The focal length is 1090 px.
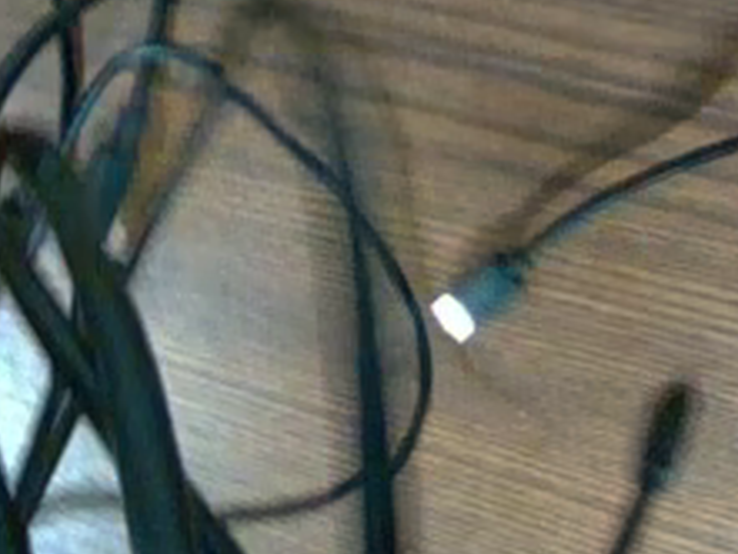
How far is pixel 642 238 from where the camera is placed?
9.50 inches

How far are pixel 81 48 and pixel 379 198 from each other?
0.094m

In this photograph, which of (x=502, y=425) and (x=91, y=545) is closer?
(x=502, y=425)

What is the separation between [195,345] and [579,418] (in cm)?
10.3

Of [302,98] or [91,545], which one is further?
[91,545]

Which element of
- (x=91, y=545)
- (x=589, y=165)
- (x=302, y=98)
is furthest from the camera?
(x=91, y=545)

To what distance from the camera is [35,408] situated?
309 mm

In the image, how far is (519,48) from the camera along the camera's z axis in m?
0.246

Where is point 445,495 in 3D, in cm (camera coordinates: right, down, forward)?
(1.9, 5.4, 26.6)

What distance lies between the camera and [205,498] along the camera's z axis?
11.46 inches

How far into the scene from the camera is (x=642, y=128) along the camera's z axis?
0.239 metres

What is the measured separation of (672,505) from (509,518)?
0.126 feet

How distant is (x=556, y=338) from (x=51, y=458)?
152mm

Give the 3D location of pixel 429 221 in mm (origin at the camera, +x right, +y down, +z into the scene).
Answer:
(14, -13, 259)

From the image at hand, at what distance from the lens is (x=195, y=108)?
27.9cm

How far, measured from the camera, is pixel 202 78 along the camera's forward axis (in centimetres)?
27.7

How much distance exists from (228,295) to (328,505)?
0.060 m

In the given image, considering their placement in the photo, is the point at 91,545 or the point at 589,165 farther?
the point at 91,545

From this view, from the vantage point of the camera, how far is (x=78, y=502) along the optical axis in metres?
0.309

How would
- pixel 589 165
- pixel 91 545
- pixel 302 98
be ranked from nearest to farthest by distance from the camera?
1. pixel 589 165
2. pixel 302 98
3. pixel 91 545

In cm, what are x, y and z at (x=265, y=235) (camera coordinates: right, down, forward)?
(-2.7, -1.0, 27.6)

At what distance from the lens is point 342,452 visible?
0.902 ft

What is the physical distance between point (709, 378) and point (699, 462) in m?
0.019
